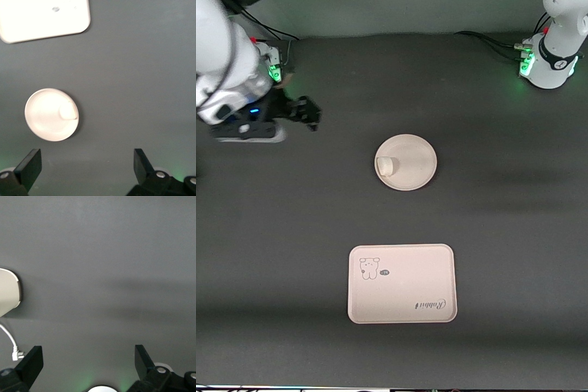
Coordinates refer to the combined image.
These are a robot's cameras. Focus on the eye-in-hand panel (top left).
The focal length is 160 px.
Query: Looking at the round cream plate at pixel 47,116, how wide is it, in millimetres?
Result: 196 millimetres
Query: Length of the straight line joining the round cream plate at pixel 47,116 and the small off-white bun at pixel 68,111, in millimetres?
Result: 88 millimetres
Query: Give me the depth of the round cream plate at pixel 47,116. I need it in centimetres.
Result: 57.9 centimetres
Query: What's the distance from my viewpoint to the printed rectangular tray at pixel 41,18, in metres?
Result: 0.498 metres
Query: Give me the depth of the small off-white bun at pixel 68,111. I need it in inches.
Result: 21.8 inches
